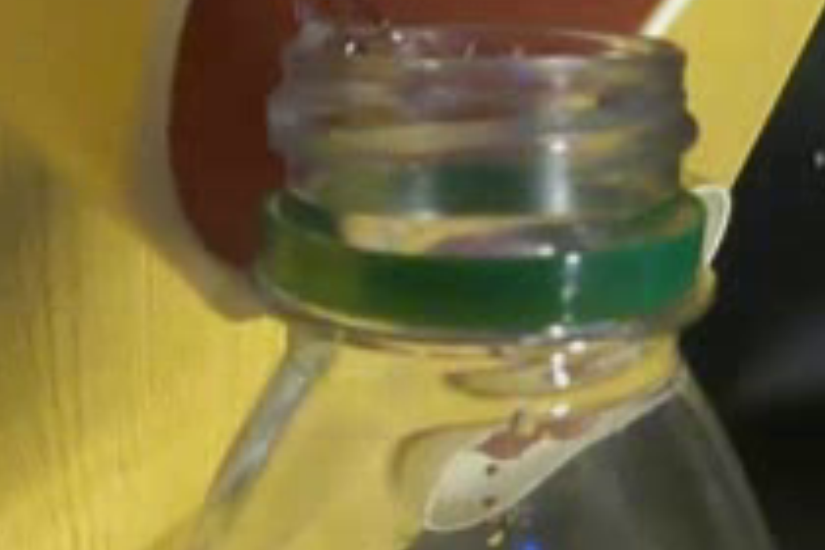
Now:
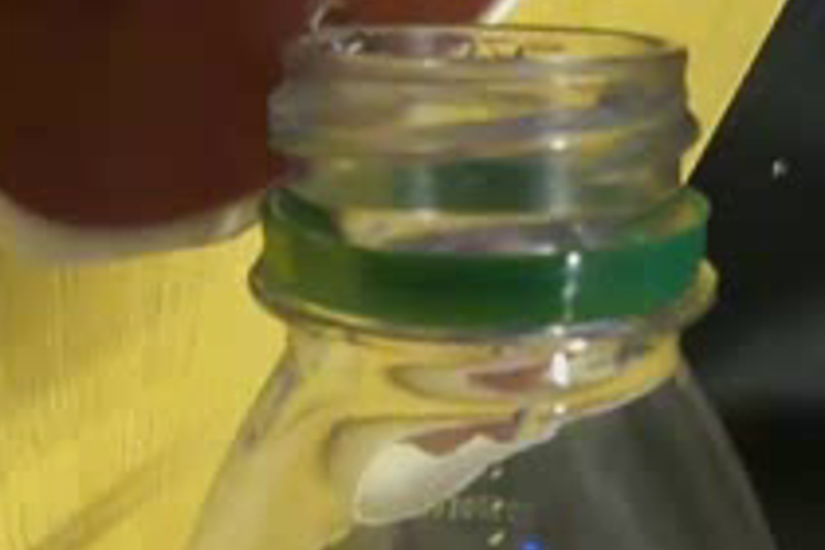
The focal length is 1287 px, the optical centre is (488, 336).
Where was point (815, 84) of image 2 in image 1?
out of view
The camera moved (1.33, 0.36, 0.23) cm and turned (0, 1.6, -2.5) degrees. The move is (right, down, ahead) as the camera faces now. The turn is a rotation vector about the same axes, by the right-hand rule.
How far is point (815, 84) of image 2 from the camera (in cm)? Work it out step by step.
Same point in image 1: out of view, so can't triangulate
Depth by eye ≈ 99.0 cm
